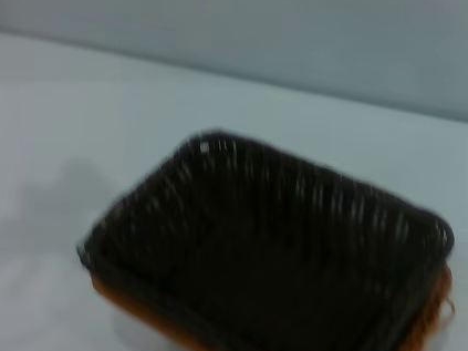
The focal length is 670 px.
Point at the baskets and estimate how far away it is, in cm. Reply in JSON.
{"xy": [262, 264], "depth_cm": 70.2}
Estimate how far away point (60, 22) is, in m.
1.011
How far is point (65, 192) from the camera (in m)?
0.827
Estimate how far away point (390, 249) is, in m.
0.632
